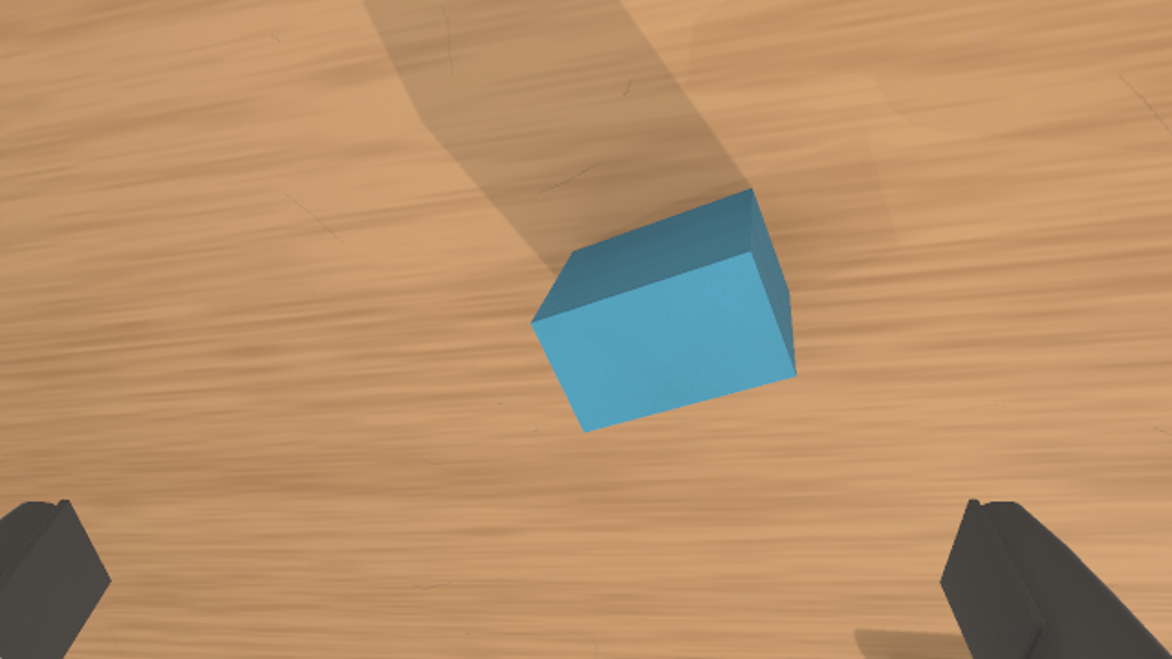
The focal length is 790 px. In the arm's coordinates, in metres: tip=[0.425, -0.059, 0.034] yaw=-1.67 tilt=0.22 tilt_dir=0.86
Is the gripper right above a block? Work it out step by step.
Block: pixel (669, 315)
Where the gripper would land: (614, 298)
Offset right in the image ≈ 0.011 m
Offset up in the image ≈ -0.003 m
Image right, in the arm's axes = (cos(yaw), sin(yaw)) = (cos(-1.67), sin(-1.67)) = (-0.099, -0.995)
Image up, in the arm's axes = (-sin(yaw), cos(yaw)) = (0.995, -0.099)
Move = offset right × image right + offset up × image up = 0.011 × (-0.099, -0.995) + (-0.003) × (0.995, -0.099) = (-0.004, -0.011) m
Goal = tip + move = (0.425, -0.059) + (-0.004, -0.011) = (0.421, -0.070) m
Distance to move = √((-0.004)² + (-0.011)²) = 0.012 m
Lined up (within 0.02 m)? 0.012 < 0.02, so yes
